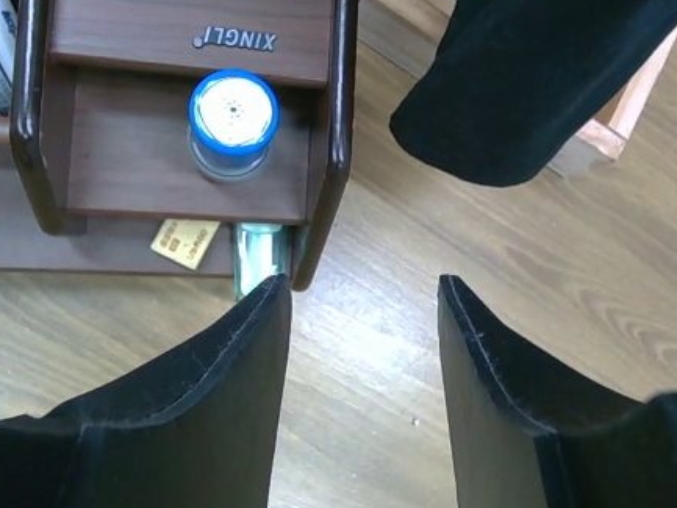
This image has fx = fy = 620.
Pixel 591,17 appears at a camera distance of 0.14 meters.
Between pixel 472,321 and pixel 305,485, the object deeper in the scene is pixel 305,485.
Seen from the camera, pixel 408,424 lies at a depth of 0.35 meters.
Pixel 407,341 is at a depth of 0.36 meters.
Pixel 111,146 is at a depth of 0.24 meters.
Relative to the camera, pixel 254,304 sits at a depth of 0.13 meters.
